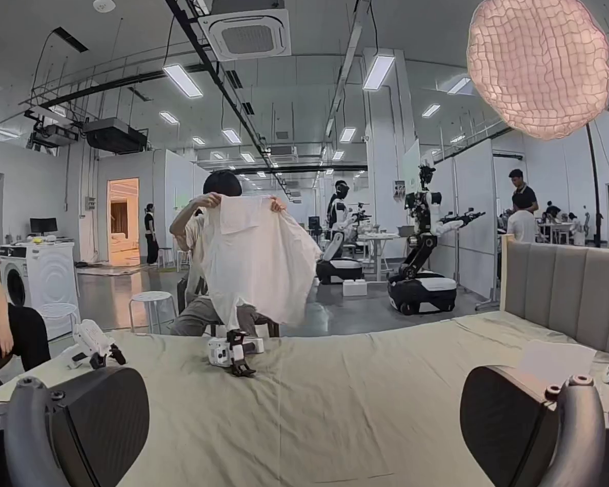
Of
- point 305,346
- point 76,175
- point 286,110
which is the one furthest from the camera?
point 286,110

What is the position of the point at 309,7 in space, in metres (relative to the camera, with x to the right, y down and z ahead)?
(0.107, -4.534, 4.375)

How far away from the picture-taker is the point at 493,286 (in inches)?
106.07

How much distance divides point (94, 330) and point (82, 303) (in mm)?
3720

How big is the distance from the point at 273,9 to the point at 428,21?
405.0cm

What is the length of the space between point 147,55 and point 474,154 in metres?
6.767

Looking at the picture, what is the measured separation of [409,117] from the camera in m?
6.046

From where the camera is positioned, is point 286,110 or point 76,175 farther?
point 286,110

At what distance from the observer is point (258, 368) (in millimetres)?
921

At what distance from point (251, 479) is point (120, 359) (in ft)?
2.363

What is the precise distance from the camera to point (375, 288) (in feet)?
13.158

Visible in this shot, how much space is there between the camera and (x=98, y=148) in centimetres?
593.6

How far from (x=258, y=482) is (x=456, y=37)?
7442 mm

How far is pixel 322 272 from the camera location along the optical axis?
4460 mm

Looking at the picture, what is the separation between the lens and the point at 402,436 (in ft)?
1.781

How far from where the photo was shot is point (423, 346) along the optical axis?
1.015 m

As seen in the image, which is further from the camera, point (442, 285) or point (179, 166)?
point (179, 166)

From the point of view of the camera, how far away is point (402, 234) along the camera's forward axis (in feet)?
12.953

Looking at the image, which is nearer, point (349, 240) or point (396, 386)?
point (396, 386)

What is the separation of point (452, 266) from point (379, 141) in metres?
3.670

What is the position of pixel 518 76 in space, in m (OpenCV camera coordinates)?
(1.110, -0.847, 1.064)

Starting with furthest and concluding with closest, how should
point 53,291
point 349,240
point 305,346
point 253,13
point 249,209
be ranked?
point 349,240, point 253,13, point 53,291, point 249,209, point 305,346

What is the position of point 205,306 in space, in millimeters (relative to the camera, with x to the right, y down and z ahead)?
(-538, 351, 1514)
